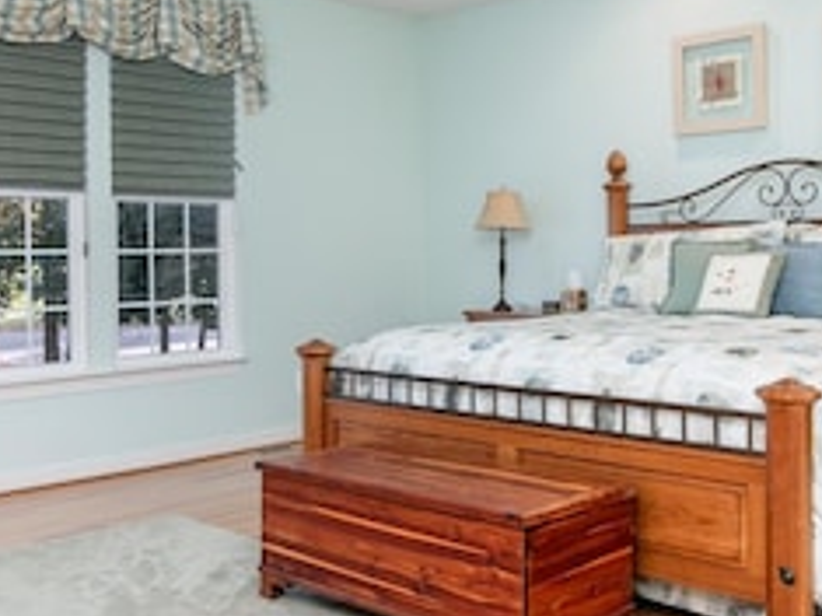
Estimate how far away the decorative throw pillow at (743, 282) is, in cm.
430.9
